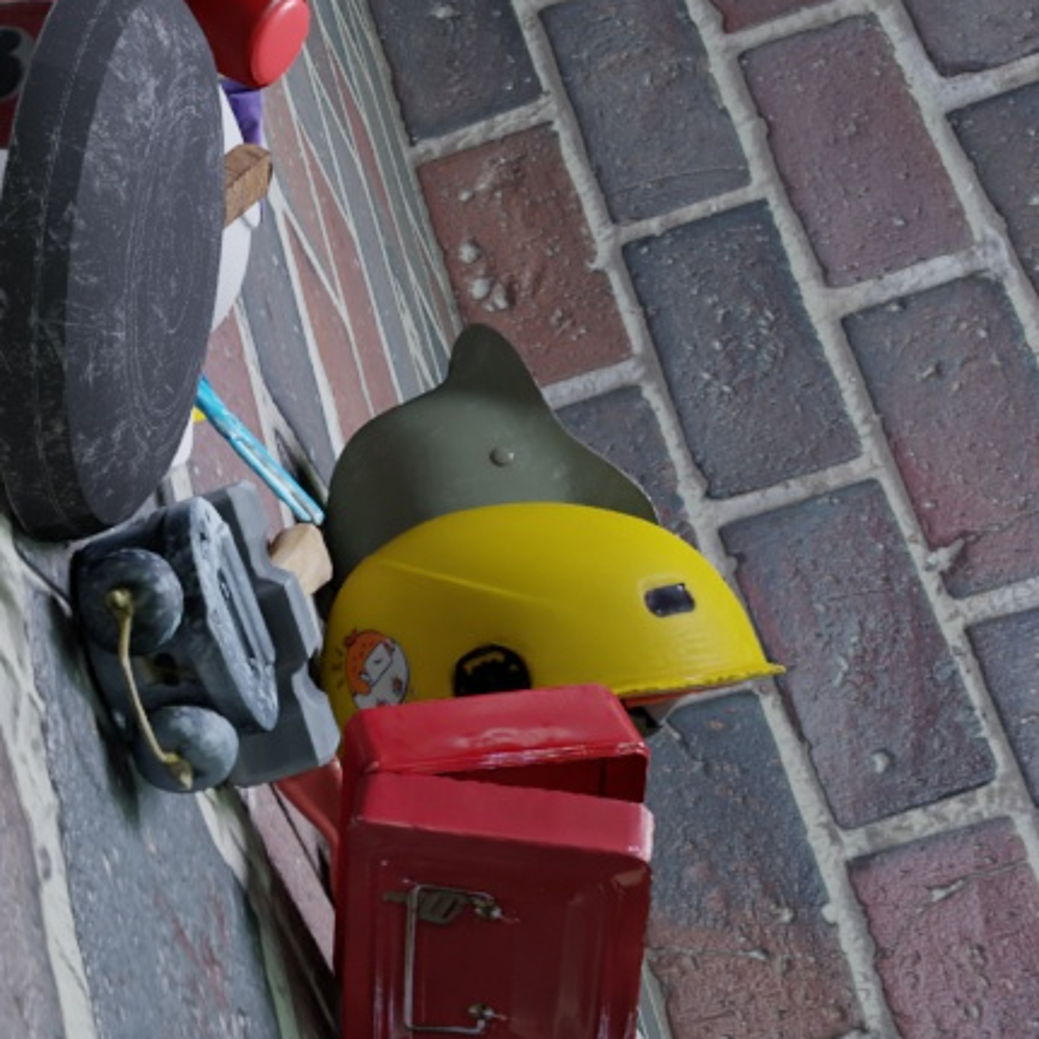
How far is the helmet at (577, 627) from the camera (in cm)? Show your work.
Edge pixels: (323, 656), (756, 633)
Actual size ≈ 22.4 cm
Size in pixels = √((756 − 323)² + (656 − 633)²) = 434 px
Focal length ≈ 2210 px
Distance from the camera = focal length × actual size ÷ size in pixels = 2210 × 22.4 ÷ 434 = 114.1 cm
